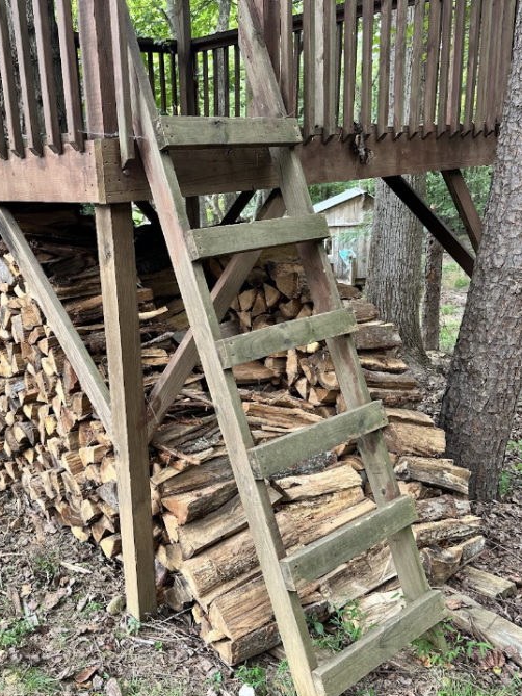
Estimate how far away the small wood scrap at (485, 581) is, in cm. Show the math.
Endpoints: (460, 572), (516, 591)
Actual size: about 29.9 cm
Size in pixels = sqrt((516 - 460)^2 + (591 - 572)^2) = 59 px
Focal length: about 580 px
Distance = focal length * actual size / size in pixels = 580 * 29.9 / 59 = 293.9 cm
